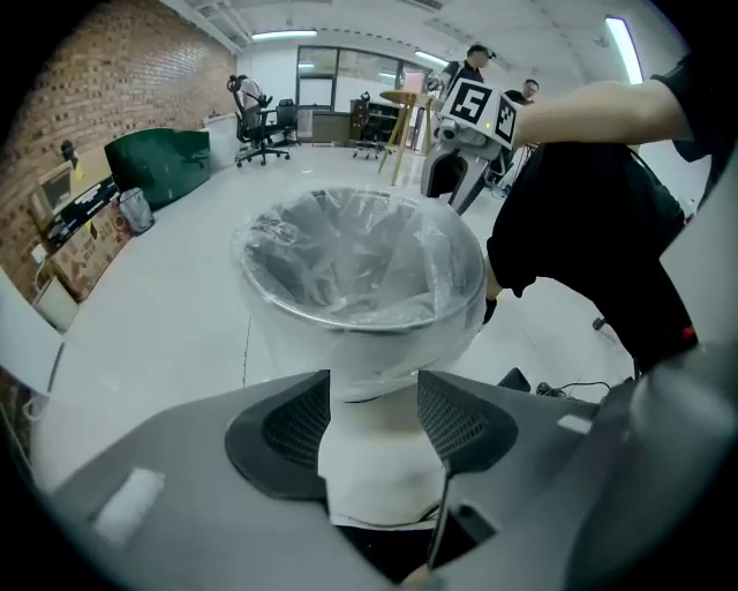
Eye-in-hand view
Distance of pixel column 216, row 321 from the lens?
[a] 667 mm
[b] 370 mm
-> [b] 370 mm
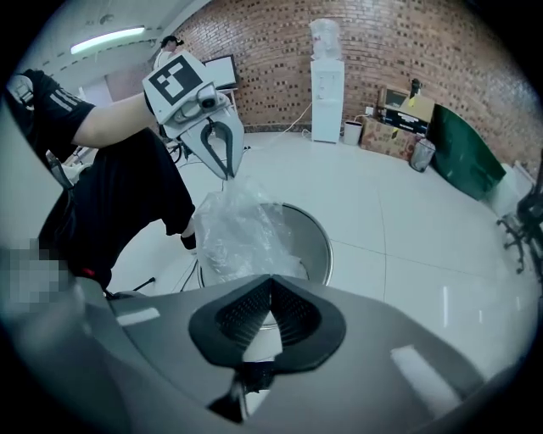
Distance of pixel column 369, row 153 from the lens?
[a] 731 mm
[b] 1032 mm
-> [b] 1032 mm
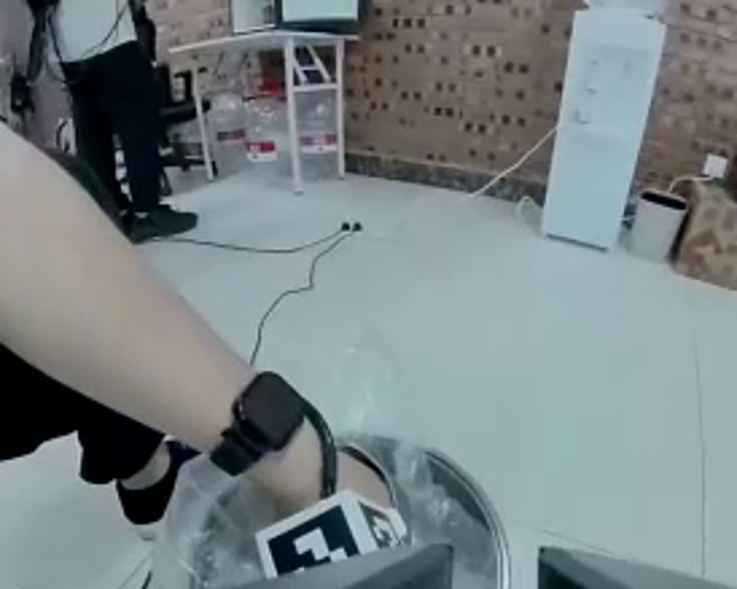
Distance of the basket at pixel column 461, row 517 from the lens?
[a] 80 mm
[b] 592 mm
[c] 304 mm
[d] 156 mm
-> [c] 304 mm
